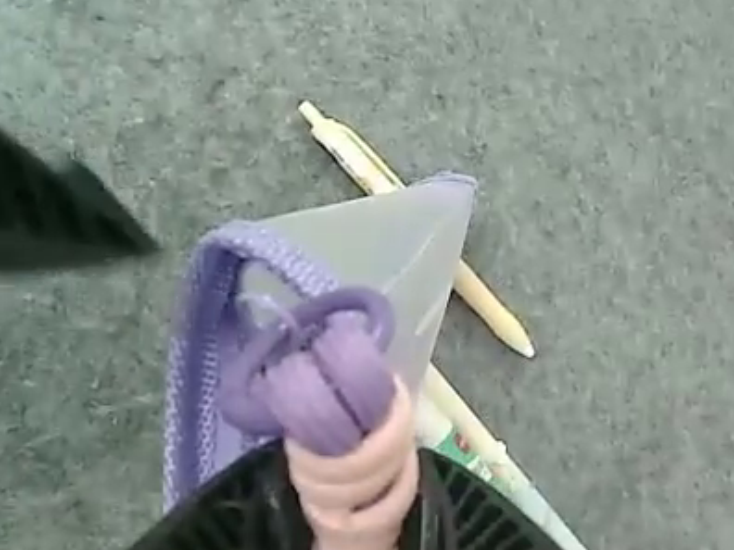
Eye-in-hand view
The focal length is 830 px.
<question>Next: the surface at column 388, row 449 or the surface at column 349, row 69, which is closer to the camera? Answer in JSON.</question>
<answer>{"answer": "surface at column 388, row 449"}</answer>
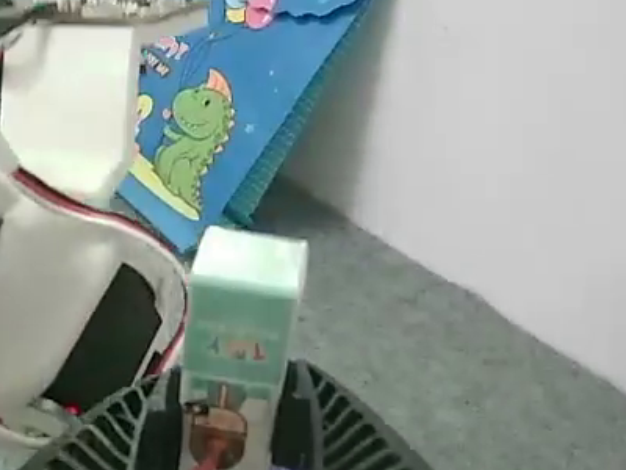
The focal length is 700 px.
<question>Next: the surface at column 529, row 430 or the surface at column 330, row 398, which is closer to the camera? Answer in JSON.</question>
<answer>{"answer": "surface at column 330, row 398"}</answer>
